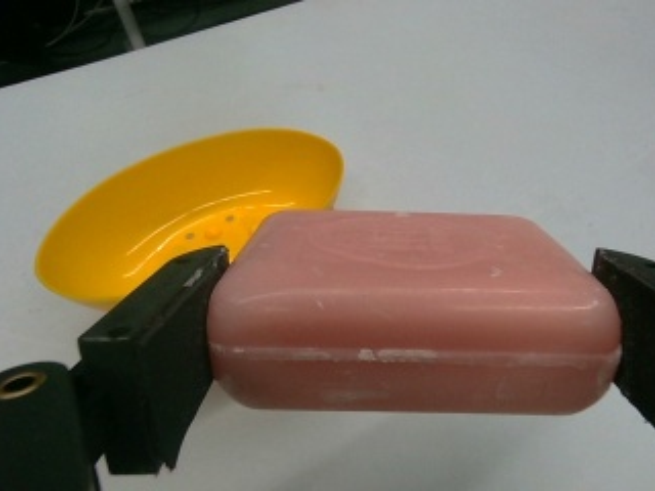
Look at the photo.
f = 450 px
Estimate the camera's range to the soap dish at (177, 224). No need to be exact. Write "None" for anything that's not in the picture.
That's 22 centimetres.

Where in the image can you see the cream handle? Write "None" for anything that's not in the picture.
None

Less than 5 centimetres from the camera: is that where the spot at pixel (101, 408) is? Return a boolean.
false

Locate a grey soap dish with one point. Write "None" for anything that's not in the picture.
None

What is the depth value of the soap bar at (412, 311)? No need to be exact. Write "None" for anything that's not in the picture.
That's 7 centimetres.

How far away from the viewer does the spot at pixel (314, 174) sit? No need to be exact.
22 centimetres, roughly.

